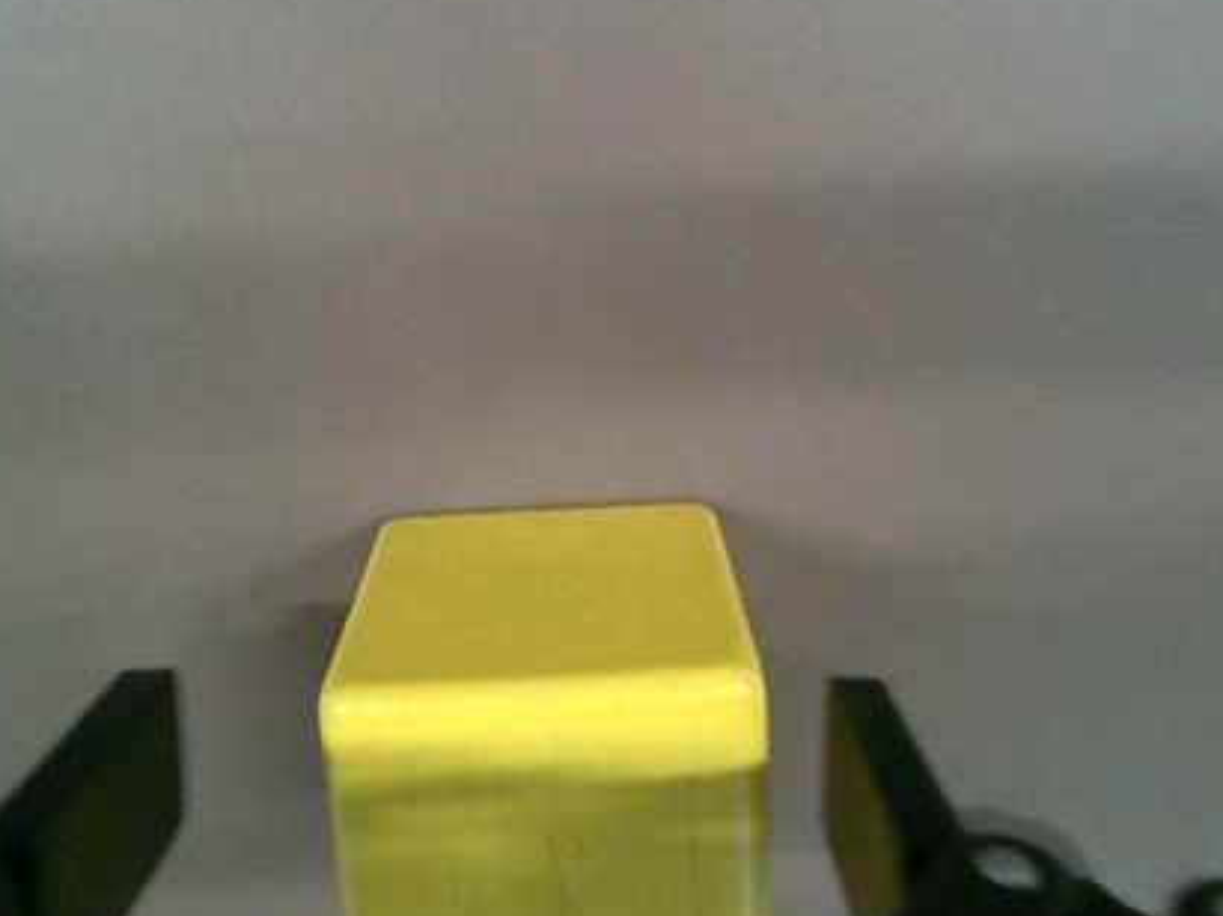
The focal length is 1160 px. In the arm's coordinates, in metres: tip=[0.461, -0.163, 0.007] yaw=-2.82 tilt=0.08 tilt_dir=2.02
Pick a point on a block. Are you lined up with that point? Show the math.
Block: pixel (549, 724)
Where the gripper would land: (515, 712)
Gap right in the image: about 0.005 m
Gap up in the image: about 0.016 m
Image right, in the arm's axes = (cos(yaw), sin(yaw)) = (cos(-2.82), sin(-2.82)) = (-0.949, -0.316)
Image up, in the arm's axes = (-sin(yaw), cos(yaw)) = (0.316, -0.949)
Move = gap right * image right + gap up * image up = 0.005 * (-0.949, -0.316) + 0.016 * (0.316, -0.949) = (0.000, -0.017) m
Goal = tip + move = (0.461, -0.163) + (0.000, -0.017) = (0.461, -0.180) m
Length of the move = sqrt(0.000^2 + (-0.017)^2) = 0.017 m
Lined up (within 0.02 m)? 0.017 < 0.02, so yes
